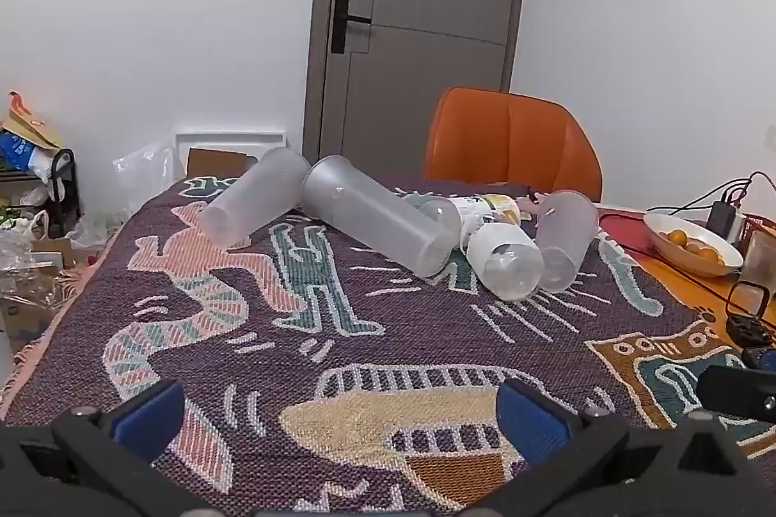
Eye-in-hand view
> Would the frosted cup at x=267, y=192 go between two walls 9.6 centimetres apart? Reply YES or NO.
YES.
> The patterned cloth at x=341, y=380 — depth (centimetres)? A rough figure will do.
34
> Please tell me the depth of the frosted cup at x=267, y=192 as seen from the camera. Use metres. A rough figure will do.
0.54
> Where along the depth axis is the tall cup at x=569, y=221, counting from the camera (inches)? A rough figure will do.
20
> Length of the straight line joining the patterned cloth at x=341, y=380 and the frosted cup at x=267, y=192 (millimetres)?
278
